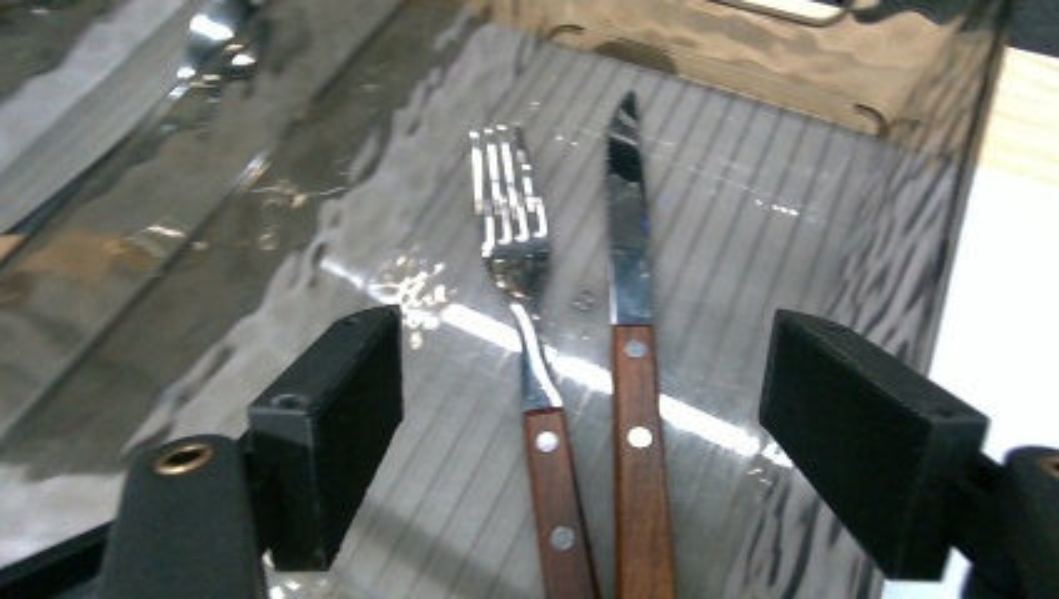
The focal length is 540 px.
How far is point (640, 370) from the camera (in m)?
0.171
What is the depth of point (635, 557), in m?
0.150
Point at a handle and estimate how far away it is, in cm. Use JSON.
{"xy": [640, 492], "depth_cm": 15.6}
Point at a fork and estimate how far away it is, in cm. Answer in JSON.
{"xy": [508, 205], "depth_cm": 21.0}
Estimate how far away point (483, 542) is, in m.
0.162
